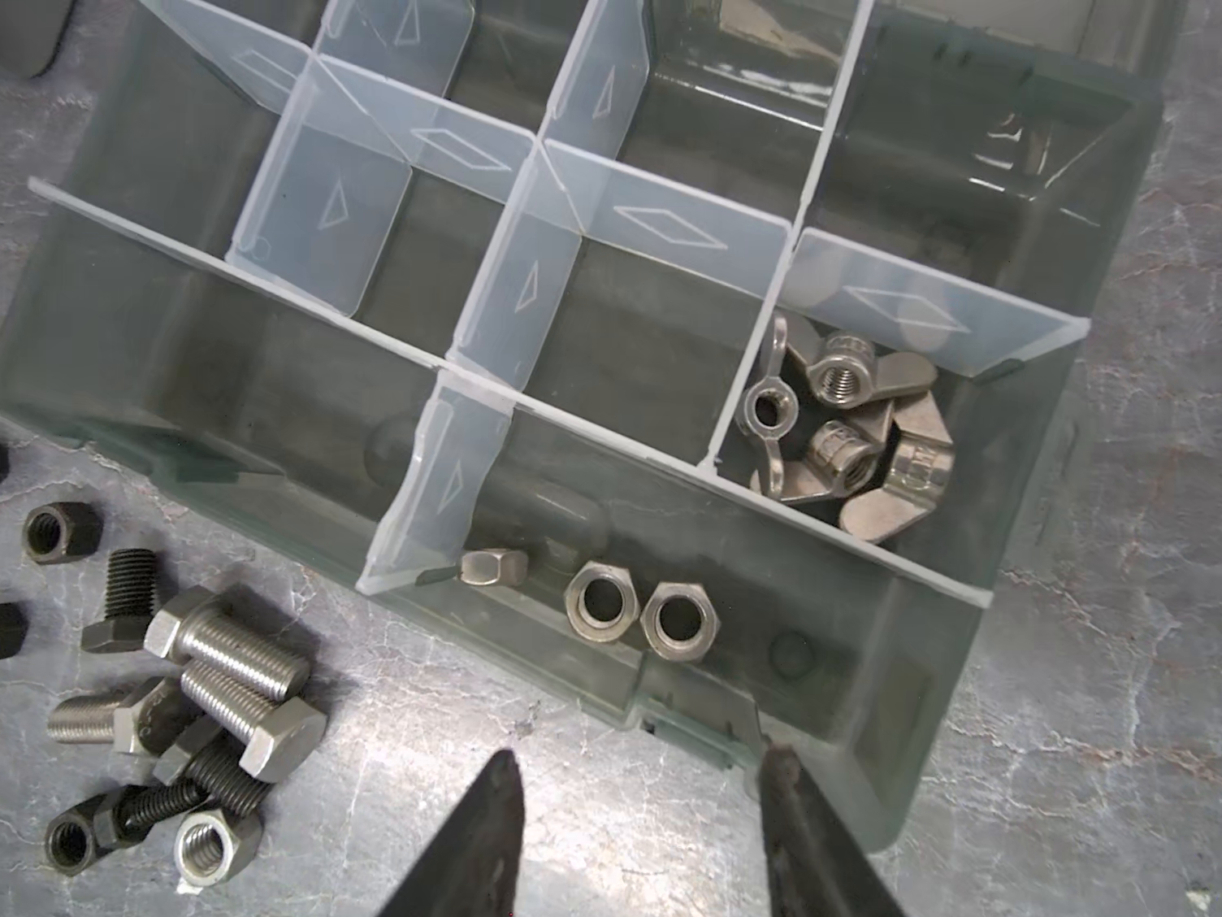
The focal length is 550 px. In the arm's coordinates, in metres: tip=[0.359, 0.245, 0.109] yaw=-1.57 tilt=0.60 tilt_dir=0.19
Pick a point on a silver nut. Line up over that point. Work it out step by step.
Silver nut: pixel (680, 621)
Where the gripper would land: (658, 707)
Error right in the picture ~ 0.004 m
Error up in the picture ~ 0.017 m
Picture right, in the arm's axes = (cos(yaw), sin(yaw)) = (cos(-1.57), sin(-1.57)) = (0.001, -1.000)
Picture up, in the arm's axes = (-sin(yaw), cos(yaw)) = (1.000, 0.001)
Move = error right * picture right + error up * picture up = 0.004 * (0.001, -1.000) + 0.017 * (1.000, 0.001) = (0.017, -0.004) m
Goal = tip + move = (0.359, 0.245) + (0.017, -0.004) = (0.376, 0.241) m
Length of the move = sqrt(0.017**2 + (-0.004)**2) = 0.017 m
Lined up already (within 0.02 m)? 0.017 < 0.02, so yes
